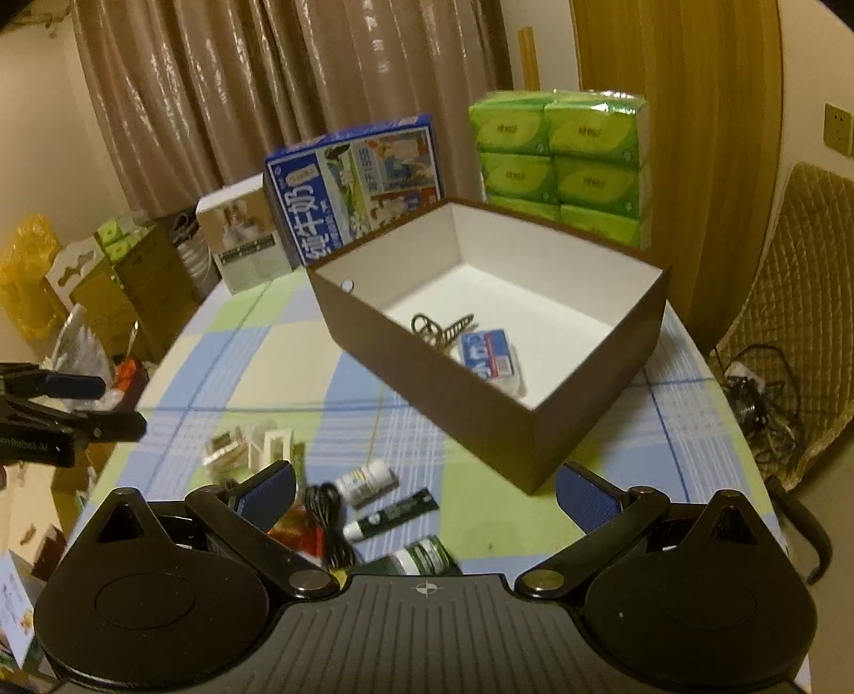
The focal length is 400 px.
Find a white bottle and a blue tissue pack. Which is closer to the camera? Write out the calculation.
White bottle: at (366, 481), depth: about 34.3 cm
Blue tissue pack: at (489, 355), depth: about 41.7 cm
Depths: 34.3 < 41.7
Closer to the camera: white bottle
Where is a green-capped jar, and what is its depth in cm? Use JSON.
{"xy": [422, 556], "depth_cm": 27.2}
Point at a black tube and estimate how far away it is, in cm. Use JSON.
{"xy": [393, 515], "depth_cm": 32.8}
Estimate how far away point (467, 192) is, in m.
1.46
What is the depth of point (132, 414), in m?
0.20
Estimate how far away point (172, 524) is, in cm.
7.2
